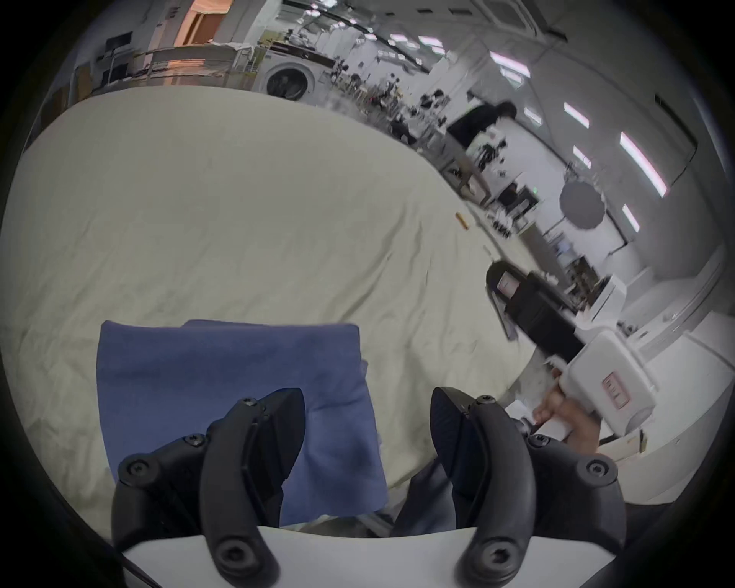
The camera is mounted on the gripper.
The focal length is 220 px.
Let me know the depth of the point at (237, 197). (Unit: centimetres) Leave out the unit. 25.0
Tell me if the point at (338, 183) is nearer to the camera than 61 cm. True or false? true
Which is at a greater distance from the camera, the point at (354, 397) or the point at (278, 151)? point at (278, 151)
Could you check which is nearer to the camera, the point at (211, 360) or the point at (454, 323)? point at (211, 360)
please estimate depth for the point at (319, 391)
(Unit: centimetres) Leave out the unit. 19.2
Not the pixel distance, the real one: how far is the point at (454, 323) from the point at (211, 360), in centimetres? Leave out the unit. 37.2
